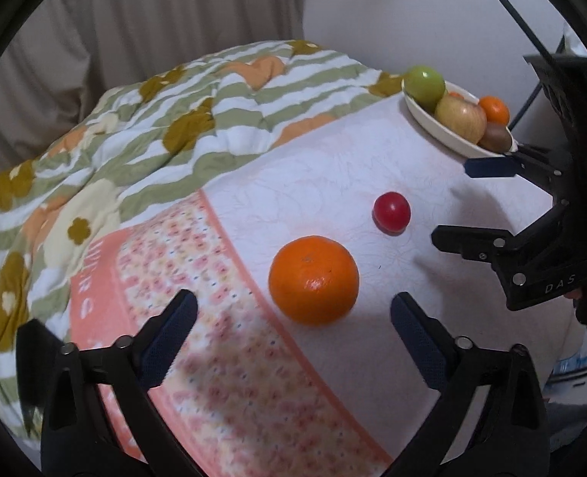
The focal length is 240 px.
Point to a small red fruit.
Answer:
(391, 213)

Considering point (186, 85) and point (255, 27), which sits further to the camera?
point (255, 27)

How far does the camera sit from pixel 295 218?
0.647 feet

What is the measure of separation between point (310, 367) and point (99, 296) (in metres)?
0.194

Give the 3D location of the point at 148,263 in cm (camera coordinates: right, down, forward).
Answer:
(-12.8, 2.3, 17.9)

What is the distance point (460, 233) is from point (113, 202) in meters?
0.619

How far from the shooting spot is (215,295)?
168mm

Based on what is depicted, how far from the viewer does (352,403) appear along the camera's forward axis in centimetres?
13.1

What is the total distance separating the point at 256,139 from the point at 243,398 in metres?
0.480

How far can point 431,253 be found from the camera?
0.179 metres

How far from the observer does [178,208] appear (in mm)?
207

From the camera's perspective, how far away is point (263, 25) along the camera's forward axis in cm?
92.1

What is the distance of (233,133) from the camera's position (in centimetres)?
45.1

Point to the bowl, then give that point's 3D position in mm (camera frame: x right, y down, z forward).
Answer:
[442, 130], at (174, -123, 212)

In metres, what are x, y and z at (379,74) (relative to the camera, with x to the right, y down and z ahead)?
(0.290, -0.546, 0.610)

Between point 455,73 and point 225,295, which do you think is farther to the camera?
point 455,73

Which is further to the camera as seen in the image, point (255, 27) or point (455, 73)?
point (255, 27)

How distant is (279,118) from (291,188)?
1.422 ft

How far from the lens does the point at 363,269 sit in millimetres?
176
